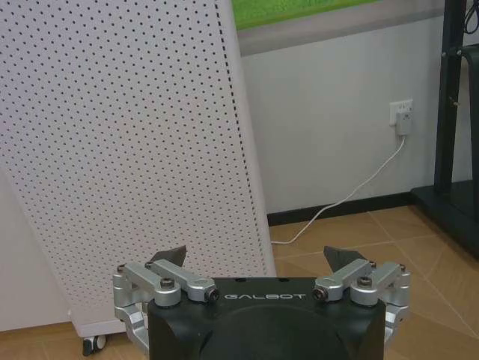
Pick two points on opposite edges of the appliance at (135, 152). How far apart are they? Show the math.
Real size ≈ 52.5 cm
Edges: (5, 174), (251, 133)
Size in pixels = √((251 − 5)² + (174 − 133)²) = 249 px
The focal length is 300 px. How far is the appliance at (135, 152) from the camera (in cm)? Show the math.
Distance from the camera = focal length × real size ÷ size in pixels = 300 × 52.5 ÷ 249 = 63.3 cm
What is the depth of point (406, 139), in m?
1.120
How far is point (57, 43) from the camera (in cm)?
52.7
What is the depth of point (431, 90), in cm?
105.3
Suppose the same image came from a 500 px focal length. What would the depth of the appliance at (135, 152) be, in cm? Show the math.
Distance from the camera = focal length × real size ÷ size in pixels = 500 × 52.5 ÷ 249 = 105.4 cm
